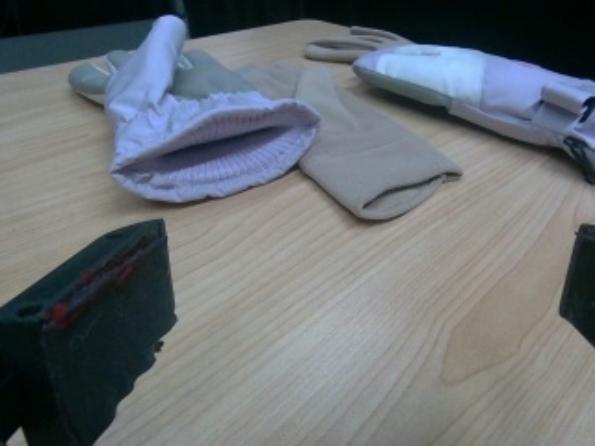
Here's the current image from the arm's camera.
Query: What's the camera's distance to the lavender cuff at [214, 140] (centimeters)?
Result: 24.0 centimeters.
Query: What's the range from the camera to the point at [75, 216] (centimeters)?
Result: 22.0 centimeters.
Query: How far from the camera would you say the point at [32, 203] is (centimeters)?
Result: 23.1 centimeters.
Query: is the point at [153, 301] more distant from the lens than the point at [380, 95]
(Y/N)
Result: N.
Query: What's the length of the vector from the lavender cuff at [214, 140] to the point at [75, 216] (centimeters)?
Result: 8.4 centimeters.
Query: Tell me the distance between the camera and the point at [391, 21]. In centimeters, please.
Result: 56.4 centimeters.
Query: Tell me: the point at [504, 374] or the point at [101, 400], which is nearer the camera?
Result: The point at [101, 400].
